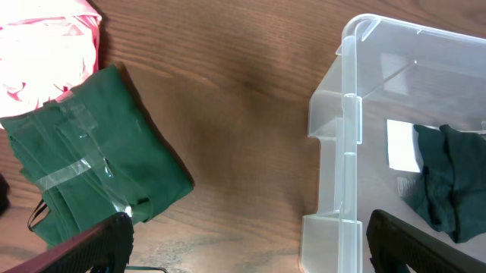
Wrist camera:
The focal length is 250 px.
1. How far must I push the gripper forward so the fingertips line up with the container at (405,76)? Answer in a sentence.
Along the gripper's pointing direction, the container at (405,76) lies ahead of the fingertips by 23.0 cm.
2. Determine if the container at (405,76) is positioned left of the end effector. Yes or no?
no
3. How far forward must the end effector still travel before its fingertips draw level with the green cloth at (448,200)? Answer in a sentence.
For the fingertips to be even with the green cloth at (448,200), the arm must advance 18.5 cm.
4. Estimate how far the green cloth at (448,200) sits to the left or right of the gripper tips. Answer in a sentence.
The sideways correction needed to align the end effector with the green cloth at (448,200) is 27.3 cm right.
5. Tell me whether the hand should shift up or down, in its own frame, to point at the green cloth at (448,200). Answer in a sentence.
In the gripper's frame, the vertical direction toward the green cloth at (448,200) is down.
